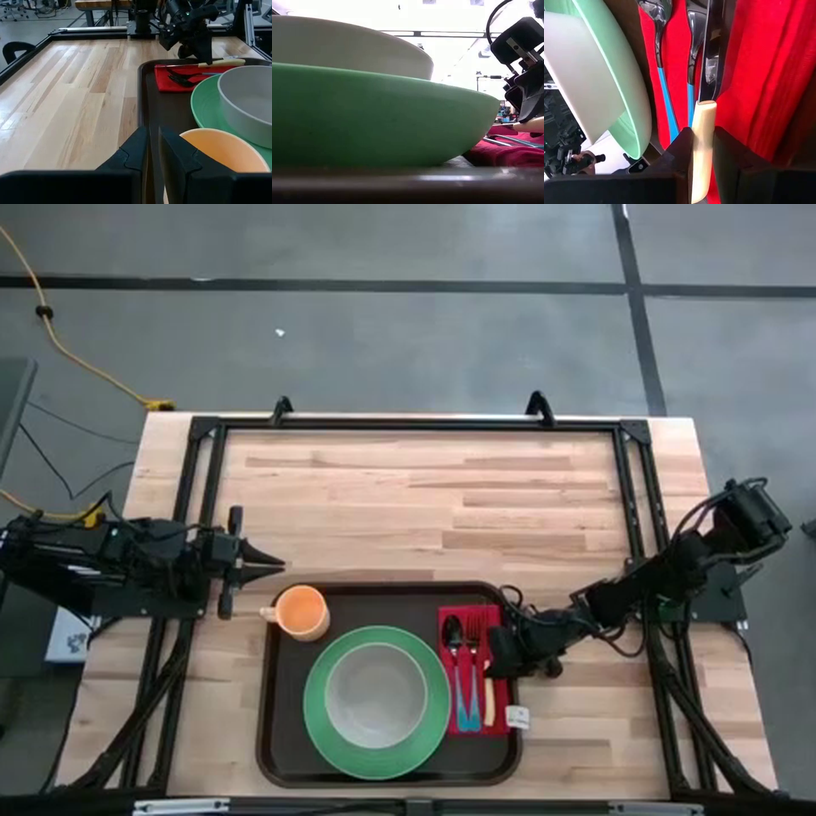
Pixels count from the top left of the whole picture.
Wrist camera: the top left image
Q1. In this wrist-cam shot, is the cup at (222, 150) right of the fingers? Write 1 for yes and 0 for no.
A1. 1

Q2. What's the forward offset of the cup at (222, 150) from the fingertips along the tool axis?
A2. About 0.067 meters along the axis.

